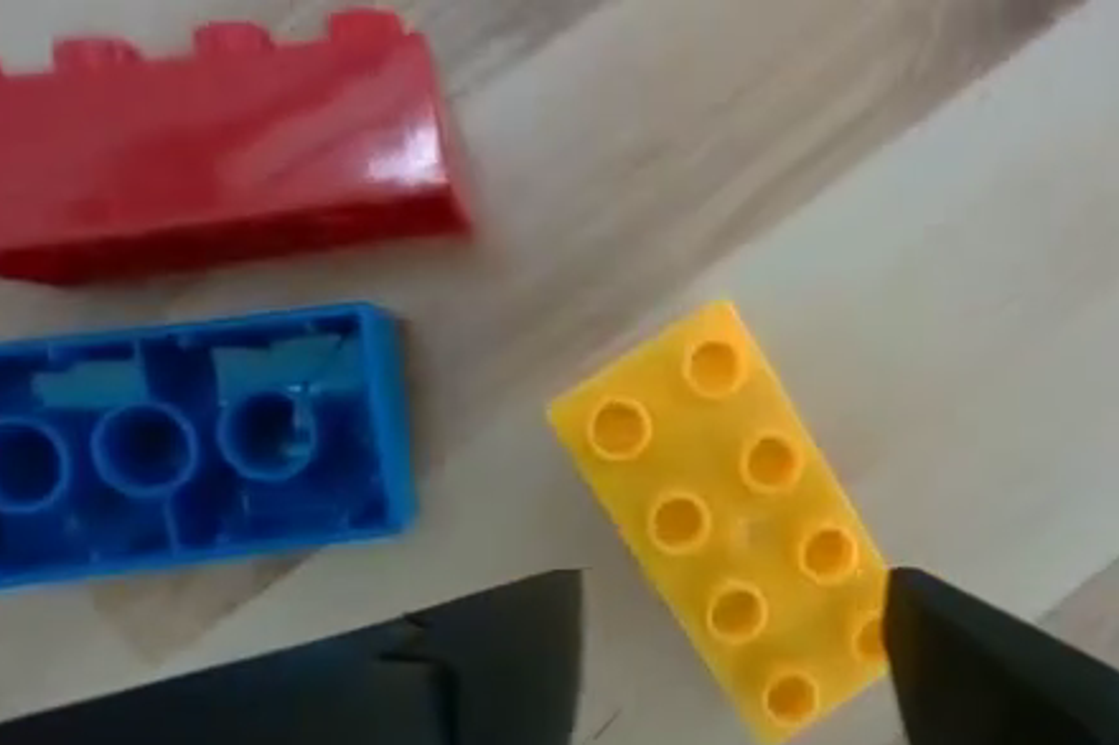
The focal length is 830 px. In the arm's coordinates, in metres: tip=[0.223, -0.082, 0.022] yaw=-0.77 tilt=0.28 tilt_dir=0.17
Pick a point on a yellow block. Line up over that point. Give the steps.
Yellow block: at (731, 519)
Spot straight below the gripper: (703, 570)
Offset right in the image ≈ 0.004 m
Offset up in the image ≈ 0.008 m
Image right, in the arm's axes = (cos(yaw), sin(yaw)) = (cos(-0.77), sin(-0.77)) = (0.718, -0.696)
Image up, in the arm's axes = (-sin(yaw), cos(yaw)) = (0.696, 0.718)
Move = offset right × image right + offset up × image up = 0.004 × (0.718, -0.696) + 0.008 × (0.696, 0.718) = (0.008, 0.003) m
New position = tip + move = (0.223, -0.082) + (0.008, 0.003) = (0.231, -0.079) m
Length of the move = √(0.008² + 0.003²) = 0.009 m
Lined up before the move (within 0.02 m)? 0.009 < 0.02, so yes
